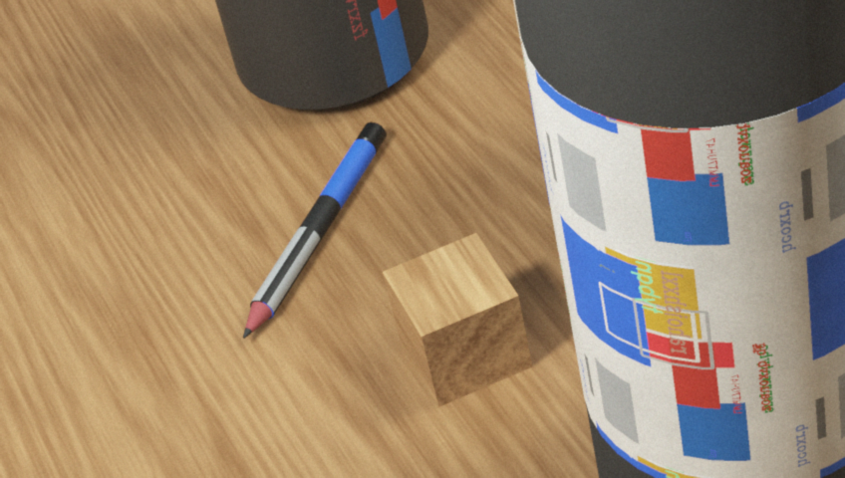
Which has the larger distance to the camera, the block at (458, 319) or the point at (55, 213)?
the point at (55, 213)
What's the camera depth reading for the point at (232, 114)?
about 26.2 in
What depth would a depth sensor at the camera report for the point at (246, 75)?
about 25.8 in
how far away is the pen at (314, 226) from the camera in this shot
about 24.0 in
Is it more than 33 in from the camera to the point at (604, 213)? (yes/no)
no
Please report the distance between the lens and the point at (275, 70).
about 25.3 in
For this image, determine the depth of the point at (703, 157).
about 15.8 in
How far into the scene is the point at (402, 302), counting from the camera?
about 21.7 in
